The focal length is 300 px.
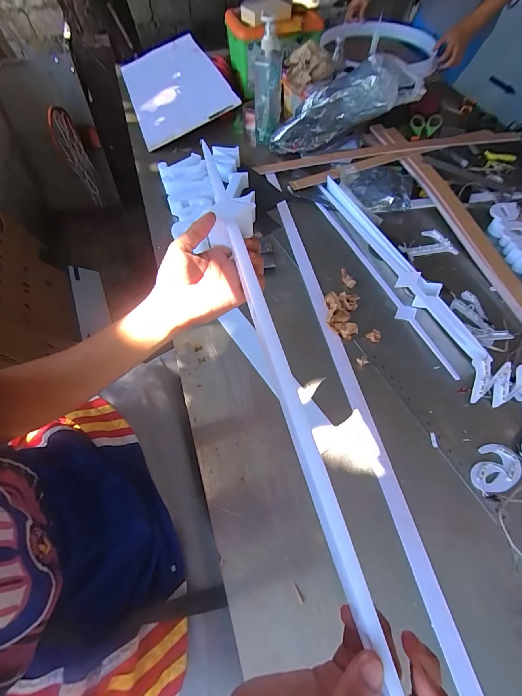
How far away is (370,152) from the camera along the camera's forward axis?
0.893 meters

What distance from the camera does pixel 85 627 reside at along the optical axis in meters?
0.323

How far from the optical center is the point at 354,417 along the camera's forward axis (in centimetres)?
54.5

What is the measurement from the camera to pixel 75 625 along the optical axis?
1.046 feet

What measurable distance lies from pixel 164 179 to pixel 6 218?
3.622ft

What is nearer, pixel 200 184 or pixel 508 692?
pixel 508 692

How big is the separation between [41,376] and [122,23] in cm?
258.2

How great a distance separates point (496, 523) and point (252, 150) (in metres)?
1.281

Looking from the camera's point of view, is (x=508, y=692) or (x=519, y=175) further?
(x=519, y=175)

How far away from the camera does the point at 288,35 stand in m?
1.030

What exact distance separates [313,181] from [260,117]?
29.3cm

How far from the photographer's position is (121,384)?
529mm

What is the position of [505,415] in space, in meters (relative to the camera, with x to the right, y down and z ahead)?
(0.443, 0.122, 0.545)

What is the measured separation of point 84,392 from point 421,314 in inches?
25.30

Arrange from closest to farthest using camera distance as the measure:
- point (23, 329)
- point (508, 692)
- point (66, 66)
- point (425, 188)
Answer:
point (508, 692) → point (425, 188) → point (23, 329) → point (66, 66)

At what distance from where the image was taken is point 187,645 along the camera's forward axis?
0.383m

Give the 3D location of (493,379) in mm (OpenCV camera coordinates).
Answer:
(425, 57, 550)

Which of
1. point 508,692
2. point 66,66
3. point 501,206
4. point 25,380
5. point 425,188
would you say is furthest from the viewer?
point 66,66

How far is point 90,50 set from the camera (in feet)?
6.033

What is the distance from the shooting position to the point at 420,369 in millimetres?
609

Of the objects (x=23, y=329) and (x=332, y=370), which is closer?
(x=332, y=370)

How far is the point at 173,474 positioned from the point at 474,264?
80.9 cm

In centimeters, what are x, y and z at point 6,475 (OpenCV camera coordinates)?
(-26.9, 13.5, 31.8)
